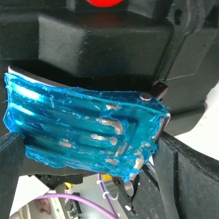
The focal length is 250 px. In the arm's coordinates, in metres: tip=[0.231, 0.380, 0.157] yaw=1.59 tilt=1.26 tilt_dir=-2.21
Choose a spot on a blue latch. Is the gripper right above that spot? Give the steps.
Blue latch: at (84, 129)
Spot straight below the gripper: (87, 137)
Error right in the picture ~ 0.019 m
Error up in the picture ~ 0.014 m
Picture right, in the arm's axes = (cos(yaw), sin(yaw)) = (cos(1.59), sin(1.59)) = (-0.019, 1.000)
Picture up, in the arm's axes = (-sin(yaw), cos(yaw)) = (-1.000, -0.019)
Move = error right * picture right + error up * picture up = 0.019 * (-0.019, 1.000) + 0.014 * (-1.000, -0.019) = (-0.014, 0.019) m
New position = tip + move = (0.231, 0.380) + (-0.014, 0.019) = (0.217, 0.399) m
Length of the move = sqrt((-0.014)**2 + 0.019**2) = 0.024 m
Lined up (within 0.02 m)? 0.024 >= 0.02, so no
